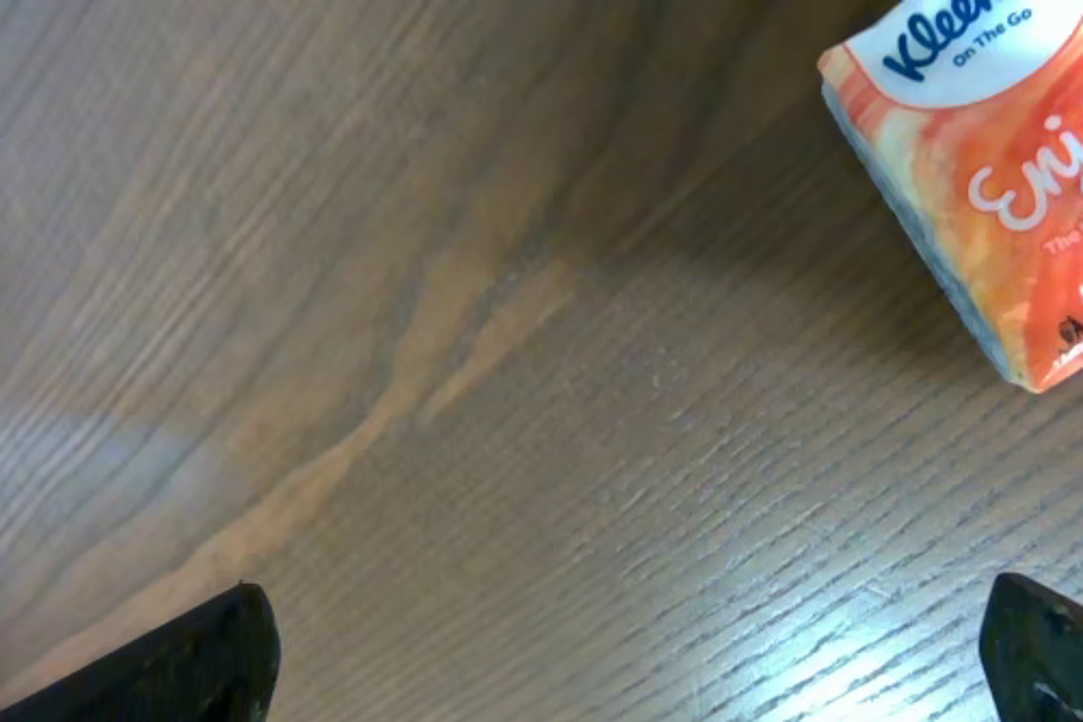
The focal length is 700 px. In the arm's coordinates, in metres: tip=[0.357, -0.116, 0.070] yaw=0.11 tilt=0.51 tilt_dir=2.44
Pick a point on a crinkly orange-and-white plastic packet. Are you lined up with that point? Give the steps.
Crinkly orange-and-white plastic packet: at (1077, 130)
Spot straight below the gripper: (739, 508)
Offset right in the image ≈ 0.060 m
Offset up in the image ≈ 0.074 m
Image right, in the arm's axes = (cos(yaw), sin(yaw)) = (cos(0.11), sin(0.11)) = (0.994, 0.110)
Image up, in the arm's axes = (-sin(yaw), cos(yaw)) = (-0.110, 0.994)
Move = offset right × image right + offset up × image up = 0.060 × (0.994, 0.110) + 0.074 × (-0.110, 0.994) = (0.051, 0.080) m
Target = tip + move = (0.357, -0.116) + (0.051, 0.080) = (0.408, -0.036) m
Length of the move = √(0.051² + 0.080²) = 0.095 m
Lined up (within 0.02 m)? 0.095 ≥ 0.02, so no
